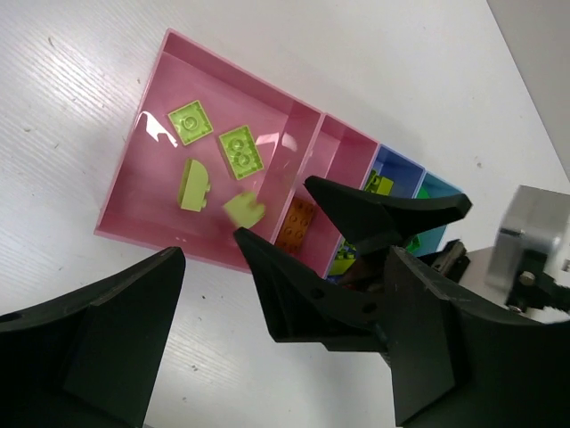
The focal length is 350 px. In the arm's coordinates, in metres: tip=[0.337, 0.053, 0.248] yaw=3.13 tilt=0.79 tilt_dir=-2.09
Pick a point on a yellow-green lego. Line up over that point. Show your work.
Yellow-green lego: pixel (194, 185)
Spot straight below the gripper: (183, 193)
Offset right in the image ≈ 0.011 m
Offset up in the image ≈ 0.008 m
Image right, in the arm's axes = (cos(yaw), sin(yaw)) = (cos(3.13), sin(3.13)) = (-1.000, 0.012)
Image up, in the arm's axes = (-sin(yaw), cos(yaw)) = (-0.012, -1.000)
Move = offset right * image right + offset up * image up = 0.011 * (-1.000, 0.012) + 0.008 * (-0.012, -1.000) = (-0.011, -0.008) m
Target = tip + move = (0.337, 0.053) + (-0.011, -0.008) = (0.326, 0.045) m
Length of the move = sqrt((-0.011)^2 + (-0.008)^2) = 0.014 m
Lined up already (within 0.02 m)? 0.014 < 0.02, so yes
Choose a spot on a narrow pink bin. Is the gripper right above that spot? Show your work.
Narrow pink bin: pixel (301, 143)
Spot straight below the gripper: (183, 193)
Offset right in the image ≈ 0.111 m
Offset up in the image ≈ 0.047 m
Image right, in the arm's axes = (cos(yaw), sin(yaw)) = (cos(3.13), sin(3.13)) = (-1.000, 0.012)
Image up, in the arm's axes = (-sin(yaw), cos(yaw)) = (-0.012, -1.000)
Move = offset right * image right + offset up * image up = 0.111 * (-1.000, 0.012) + 0.047 * (-0.012, -1.000) = (-0.112, -0.046) m
Target = tip + move = (0.337, 0.053) + (-0.112, -0.046) = (0.225, 0.007) m
Length of the move = sqrt((-0.112)^2 + (-0.046)^2) = 0.121 m
Lined up (within 0.02 m)? 0.121 >= 0.02, so no
